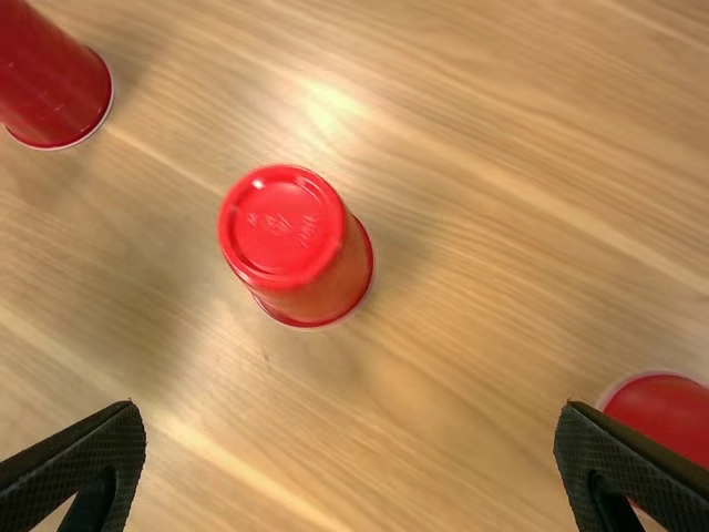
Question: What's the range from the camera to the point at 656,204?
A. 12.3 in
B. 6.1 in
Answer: A

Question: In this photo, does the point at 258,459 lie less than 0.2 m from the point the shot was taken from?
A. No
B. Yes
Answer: A

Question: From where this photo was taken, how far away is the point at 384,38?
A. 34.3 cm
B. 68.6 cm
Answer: A

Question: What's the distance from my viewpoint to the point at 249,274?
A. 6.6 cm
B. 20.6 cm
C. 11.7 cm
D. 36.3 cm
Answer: B

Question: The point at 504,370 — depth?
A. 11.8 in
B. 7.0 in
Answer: A

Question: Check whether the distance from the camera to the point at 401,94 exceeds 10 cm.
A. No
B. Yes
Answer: B

